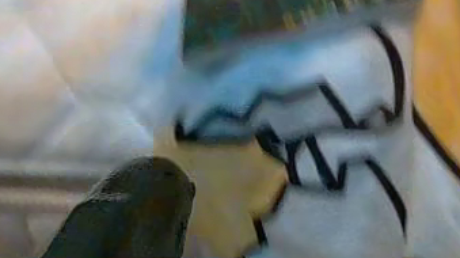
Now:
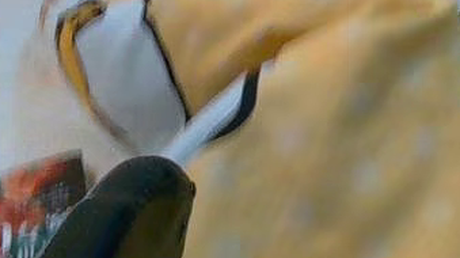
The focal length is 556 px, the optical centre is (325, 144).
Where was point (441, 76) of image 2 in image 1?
out of view
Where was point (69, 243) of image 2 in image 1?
on the gripper
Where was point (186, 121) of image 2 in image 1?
out of view
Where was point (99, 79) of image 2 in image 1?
out of view
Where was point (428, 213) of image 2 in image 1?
out of view
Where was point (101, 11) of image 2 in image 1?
out of view
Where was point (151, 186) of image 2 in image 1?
on the gripper
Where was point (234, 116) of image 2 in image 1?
out of view
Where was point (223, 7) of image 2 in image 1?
out of view
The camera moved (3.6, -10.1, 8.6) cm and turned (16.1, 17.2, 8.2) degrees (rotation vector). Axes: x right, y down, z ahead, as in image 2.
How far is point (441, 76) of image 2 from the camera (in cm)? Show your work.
Match in image 1: out of view, so can't triangulate
Estimated depth ~ 21.5 cm
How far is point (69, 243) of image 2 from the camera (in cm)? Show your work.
Match in image 1: it moves with the camera, so can't triangulate
Estimated depth ~ 6.9 cm
